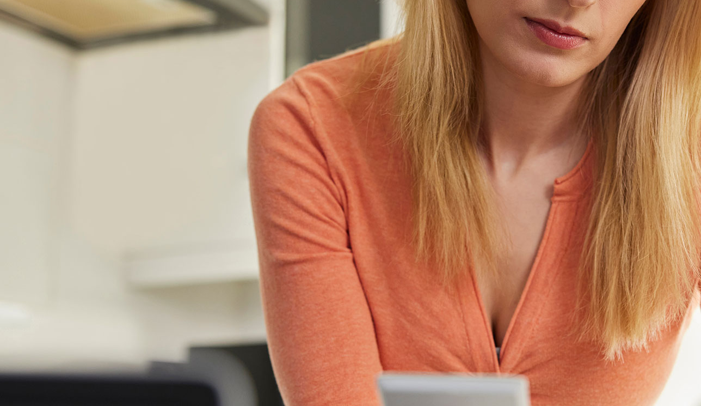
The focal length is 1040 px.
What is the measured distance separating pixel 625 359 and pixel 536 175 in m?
0.23

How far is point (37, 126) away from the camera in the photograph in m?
2.90

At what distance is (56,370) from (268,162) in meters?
0.79

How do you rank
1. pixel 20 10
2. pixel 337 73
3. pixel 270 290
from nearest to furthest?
pixel 270 290 < pixel 337 73 < pixel 20 10

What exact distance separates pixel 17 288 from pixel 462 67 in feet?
6.29

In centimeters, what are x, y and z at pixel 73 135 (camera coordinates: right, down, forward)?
(-78, -19, 303)

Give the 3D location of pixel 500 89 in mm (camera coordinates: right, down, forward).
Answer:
(170, -129, 1168)

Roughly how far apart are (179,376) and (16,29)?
274 cm

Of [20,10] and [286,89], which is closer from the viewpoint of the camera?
[286,89]

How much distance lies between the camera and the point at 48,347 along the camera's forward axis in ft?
9.07

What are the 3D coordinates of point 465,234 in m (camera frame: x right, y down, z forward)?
(0.12, 0.03, 1.08)

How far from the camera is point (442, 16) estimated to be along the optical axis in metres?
1.16

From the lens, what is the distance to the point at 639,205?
106cm

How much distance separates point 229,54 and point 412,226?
1.81 meters

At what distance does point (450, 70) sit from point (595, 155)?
7.4 inches

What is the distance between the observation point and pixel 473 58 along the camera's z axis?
46.5 inches

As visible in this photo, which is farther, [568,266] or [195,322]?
[195,322]

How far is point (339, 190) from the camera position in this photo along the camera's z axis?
3.55 ft

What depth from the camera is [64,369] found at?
29 centimetres

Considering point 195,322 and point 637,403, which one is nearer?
point 637,403

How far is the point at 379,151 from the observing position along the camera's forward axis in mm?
1131

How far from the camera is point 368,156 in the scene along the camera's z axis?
44.1 inches

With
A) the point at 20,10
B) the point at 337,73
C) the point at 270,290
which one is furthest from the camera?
the point at 20,10
